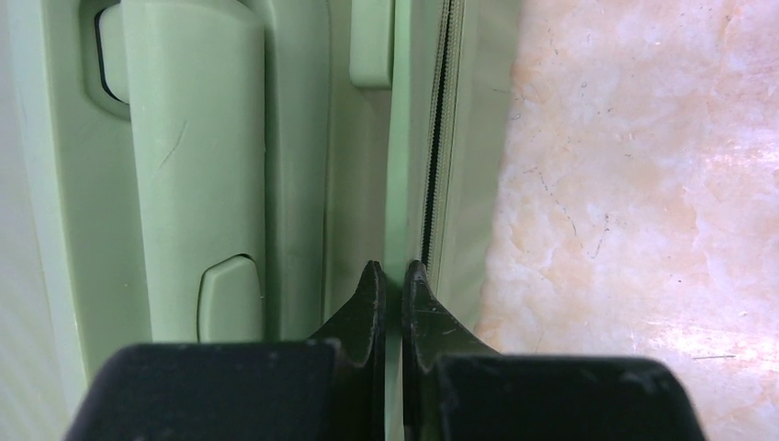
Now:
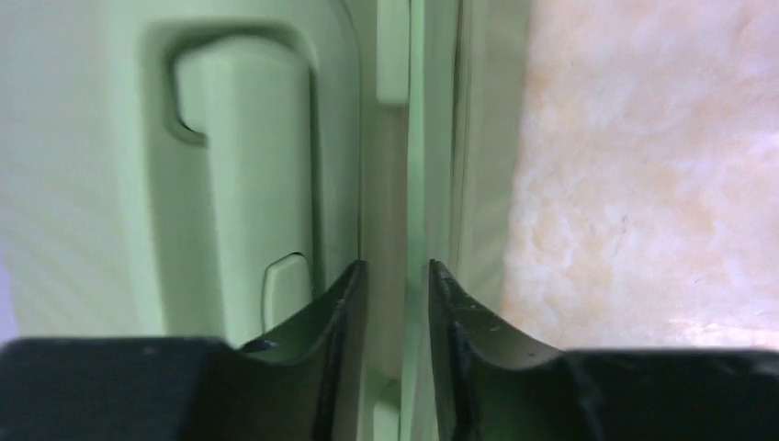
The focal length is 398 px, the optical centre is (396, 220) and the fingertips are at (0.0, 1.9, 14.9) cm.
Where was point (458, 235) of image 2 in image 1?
[440, 233]
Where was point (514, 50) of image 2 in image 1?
[505, 42]
